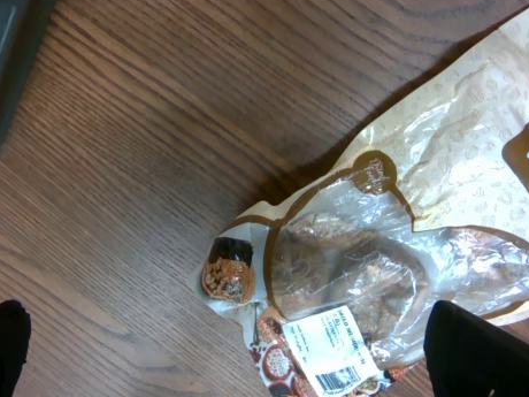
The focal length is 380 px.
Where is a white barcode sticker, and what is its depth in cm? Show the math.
Location: (328, 346)
Opposite edges: (301, 366), (361, 336)
Apparent size = √((361 - 301)² + (366 - 336)²) = 67 px
Actual size ≈ 3.8 cm
Distance = focal length × actual size / apparent size = 380 × 3.8 / 67 = 21.6 cm
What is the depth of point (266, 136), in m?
0.219
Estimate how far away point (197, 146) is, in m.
0.229
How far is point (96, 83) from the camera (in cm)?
23.3
